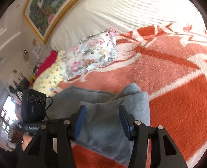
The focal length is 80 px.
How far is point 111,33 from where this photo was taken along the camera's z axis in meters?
0.467

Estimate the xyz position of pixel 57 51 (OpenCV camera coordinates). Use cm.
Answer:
(-49.6, -35.6, 72.8)

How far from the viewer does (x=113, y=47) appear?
46.9 centimetres

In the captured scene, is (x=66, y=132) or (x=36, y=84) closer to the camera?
(x=66, y=132)

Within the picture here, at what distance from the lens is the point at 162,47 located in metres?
0.240

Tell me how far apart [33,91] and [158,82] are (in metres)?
0.331

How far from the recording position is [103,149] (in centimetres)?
14.0

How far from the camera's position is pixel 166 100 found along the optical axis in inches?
5.51

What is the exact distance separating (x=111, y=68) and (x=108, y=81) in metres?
0.073

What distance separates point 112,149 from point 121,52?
1.407ft

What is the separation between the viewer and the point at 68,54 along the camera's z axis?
1.893 ft

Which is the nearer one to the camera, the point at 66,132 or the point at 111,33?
the point at 66,132

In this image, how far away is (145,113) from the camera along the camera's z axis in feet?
0.391

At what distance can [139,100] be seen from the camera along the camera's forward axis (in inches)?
5.14

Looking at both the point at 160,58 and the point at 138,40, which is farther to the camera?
the point at 138,40

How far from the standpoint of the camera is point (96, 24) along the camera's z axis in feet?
1.437

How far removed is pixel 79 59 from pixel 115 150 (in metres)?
0.512

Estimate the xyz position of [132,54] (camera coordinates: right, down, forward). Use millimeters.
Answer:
(139, -142, 352)

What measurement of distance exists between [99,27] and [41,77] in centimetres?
64.4

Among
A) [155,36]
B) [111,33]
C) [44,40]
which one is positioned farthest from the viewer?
[44,40]

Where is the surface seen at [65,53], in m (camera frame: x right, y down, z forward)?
(-0.331, -0.272, 0.627)

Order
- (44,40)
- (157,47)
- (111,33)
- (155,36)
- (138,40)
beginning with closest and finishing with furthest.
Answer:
1. (157,47)
2. (155,36)
3. (138,40)
4. (111,33)
5. (44,40)

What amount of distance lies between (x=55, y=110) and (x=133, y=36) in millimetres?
614
